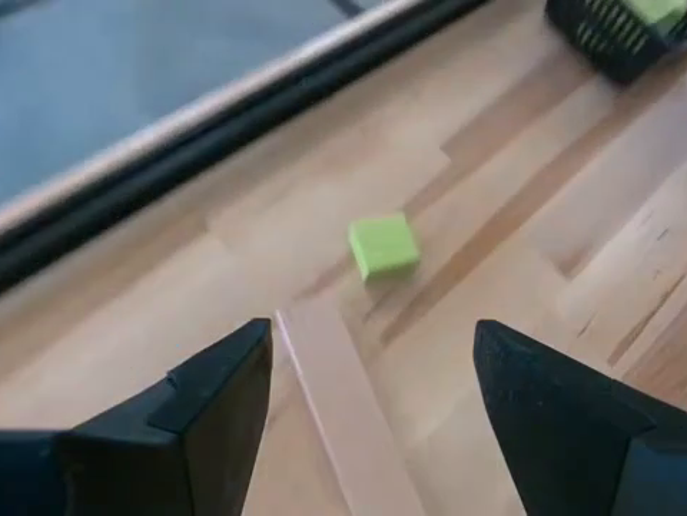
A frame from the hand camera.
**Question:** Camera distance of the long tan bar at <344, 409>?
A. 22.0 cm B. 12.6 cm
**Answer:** A

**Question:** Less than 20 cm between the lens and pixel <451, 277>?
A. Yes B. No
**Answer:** B

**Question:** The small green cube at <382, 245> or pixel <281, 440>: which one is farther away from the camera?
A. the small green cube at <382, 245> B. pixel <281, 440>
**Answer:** A

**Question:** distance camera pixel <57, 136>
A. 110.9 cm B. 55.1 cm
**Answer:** A

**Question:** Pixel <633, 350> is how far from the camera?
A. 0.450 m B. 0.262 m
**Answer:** B

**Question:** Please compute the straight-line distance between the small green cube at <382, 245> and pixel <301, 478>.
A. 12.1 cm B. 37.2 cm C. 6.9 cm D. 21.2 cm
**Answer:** A

